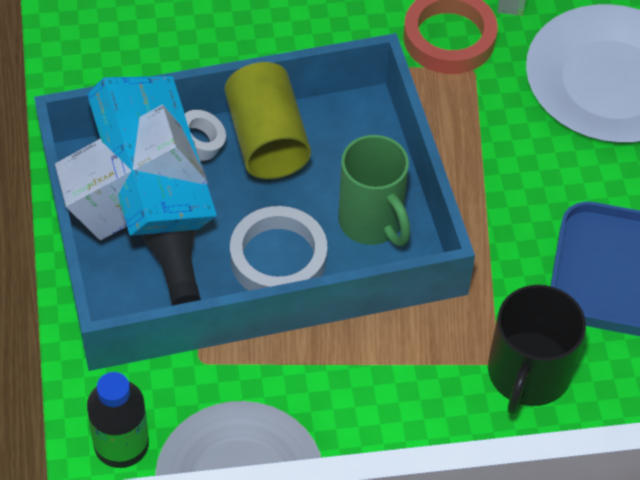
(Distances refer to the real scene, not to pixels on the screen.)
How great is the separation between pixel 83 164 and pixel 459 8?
514 mm

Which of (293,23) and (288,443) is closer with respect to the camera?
(288,443)

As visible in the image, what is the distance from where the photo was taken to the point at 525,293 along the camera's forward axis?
1.75 meters

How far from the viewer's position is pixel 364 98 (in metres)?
1.98

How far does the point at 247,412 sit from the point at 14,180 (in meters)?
1.41

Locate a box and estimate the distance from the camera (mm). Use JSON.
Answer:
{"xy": [141, 189], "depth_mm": 1759}

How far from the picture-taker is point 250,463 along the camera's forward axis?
172.8cm

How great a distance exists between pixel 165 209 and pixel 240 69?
20.2cm

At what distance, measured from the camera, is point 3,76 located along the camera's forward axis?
318.2 centimetres

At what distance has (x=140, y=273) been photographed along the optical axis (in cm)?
184.8

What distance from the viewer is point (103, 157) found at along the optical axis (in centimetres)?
178.7

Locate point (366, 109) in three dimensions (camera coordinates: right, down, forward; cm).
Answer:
(5.2, -14.6, 197.6)

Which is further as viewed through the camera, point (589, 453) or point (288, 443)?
point (288, 443)

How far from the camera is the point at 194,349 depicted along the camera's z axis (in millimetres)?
1801

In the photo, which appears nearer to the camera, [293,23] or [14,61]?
[293,23]

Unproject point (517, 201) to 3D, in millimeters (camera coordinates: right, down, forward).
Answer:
(214, -42, 1915)

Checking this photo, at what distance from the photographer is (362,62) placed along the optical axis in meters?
1.96

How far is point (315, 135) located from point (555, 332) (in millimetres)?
357
